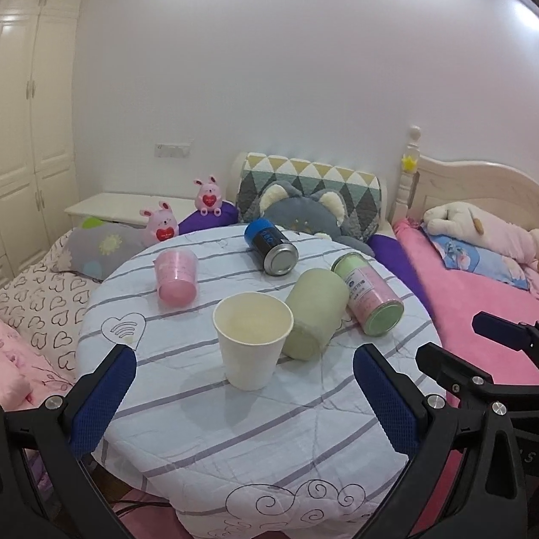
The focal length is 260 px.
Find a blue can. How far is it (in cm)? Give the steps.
Location: (278, 256)
Endpoints: (257, 255), (285, 237)
Apparent span = sqrt((285 - 257)**2 + (255 - 237)**2) = 33 px
Real span ~ 5.6 cm
Depth = focal length * real span / apparent span = 260 * 5.6 / 33 = 44.1 cm
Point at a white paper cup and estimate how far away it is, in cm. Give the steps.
Location: (254, 323)
Endpoints: (246, 292), (268, 382)
Apparent span = sqrt((268 - 246)**2 + (382 - 292)**2) = 93 px
Real span ~ 9.4 cm
Depth = focal length * real span / apparent span = 260 * 9.4 / 93 = 26.3 cm
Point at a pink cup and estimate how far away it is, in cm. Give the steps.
Location: (176, 265)
Endpoints: (176, 248), (176, 306)
Apparent span = 306 - 248 = 58 px
Real span ~ 8.4 cm
Depth = focal length * real span / apparent span = 260 * 8.4 / 58 = 37.7 cm
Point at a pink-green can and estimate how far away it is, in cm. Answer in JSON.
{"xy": [375, 304], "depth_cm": 30.6}
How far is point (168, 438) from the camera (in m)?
0.201
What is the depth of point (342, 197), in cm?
103.5
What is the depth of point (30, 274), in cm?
105.9
